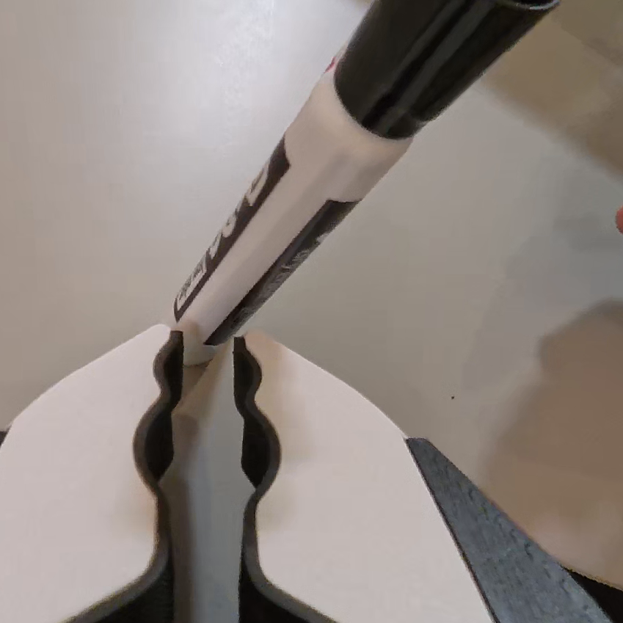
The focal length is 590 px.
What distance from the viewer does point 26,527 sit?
2.78 inches

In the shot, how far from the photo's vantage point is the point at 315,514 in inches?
3.14

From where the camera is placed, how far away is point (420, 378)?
0.200m

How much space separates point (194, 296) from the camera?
0.436ft

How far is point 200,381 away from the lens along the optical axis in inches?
6.35

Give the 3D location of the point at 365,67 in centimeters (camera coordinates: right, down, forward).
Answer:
(0.6, -3.0, 8.2)

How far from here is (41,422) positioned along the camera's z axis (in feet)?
0.297

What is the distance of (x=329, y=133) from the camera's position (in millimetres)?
90

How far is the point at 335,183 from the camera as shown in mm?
95

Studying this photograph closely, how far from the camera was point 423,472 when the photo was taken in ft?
0.295

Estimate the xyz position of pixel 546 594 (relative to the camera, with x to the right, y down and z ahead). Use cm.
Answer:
(2.7, 3.4, 7.2)
